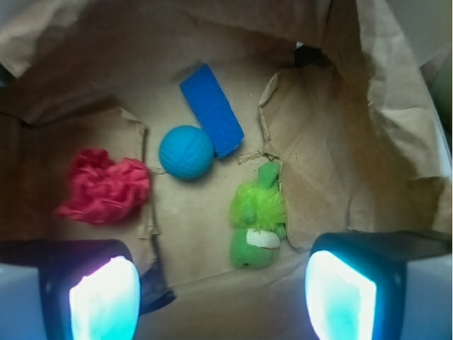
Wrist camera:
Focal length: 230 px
**Do you know how wide the teal ball is? A rough figure will do.**
4 cm

**Could you tell me how far apart the red fabric flower at (105,185) and the brown paper bag at (340,142) really are? A rough figure will do.**
18 cm

**How far is the teal ball from me, looking through this camera? A rough figure will do.**
16 cm

**Could you tell me how far apart the green animal at (258,220) and the teal ball at (185,151) really are? A rough figure will do.**
7 cm

**How much distance separates the camera from the brown paper bag? A rough figure will do.**
19 cm

